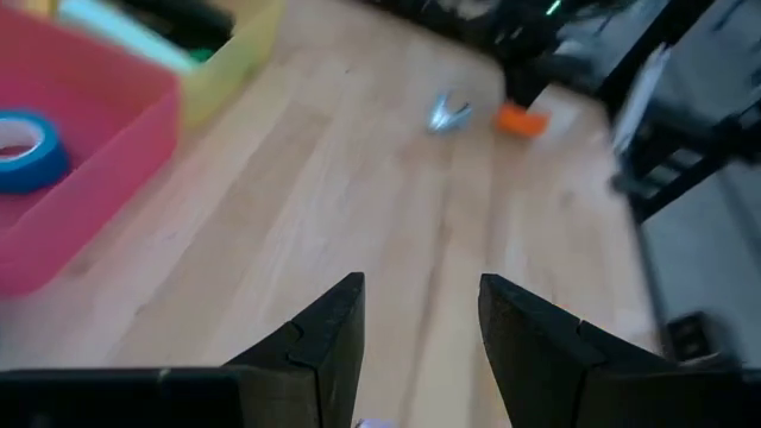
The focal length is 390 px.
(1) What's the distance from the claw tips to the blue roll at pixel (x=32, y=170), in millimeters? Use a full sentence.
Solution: The blue roll at pixel (x=32, y=170) sits 306mm from the gripper's fingertips.
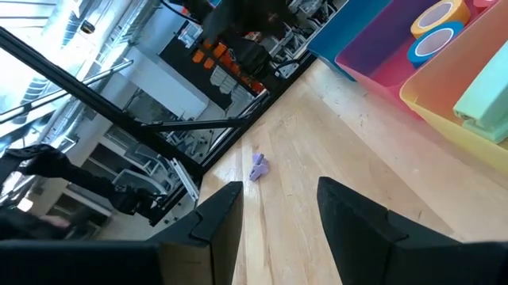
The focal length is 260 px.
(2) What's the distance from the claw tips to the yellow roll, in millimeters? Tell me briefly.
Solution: The yellow roll sits 359mm from the gripper's fingertips.
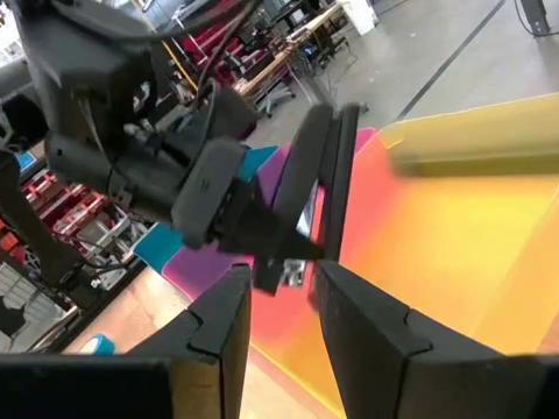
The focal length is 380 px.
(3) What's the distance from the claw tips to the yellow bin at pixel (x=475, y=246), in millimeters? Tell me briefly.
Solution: The yellow bin sits 236mm from the gripper's fingertips.
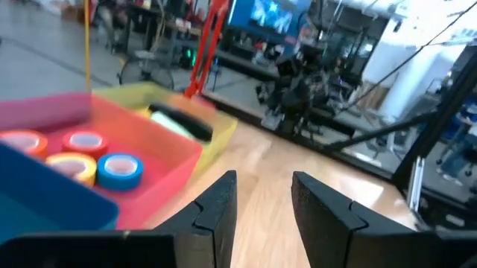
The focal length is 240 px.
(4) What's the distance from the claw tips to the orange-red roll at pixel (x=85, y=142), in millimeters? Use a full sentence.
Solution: The orange-red roll at pixel (x=85, y=142) sits 369mm from the gripper's fingertips.
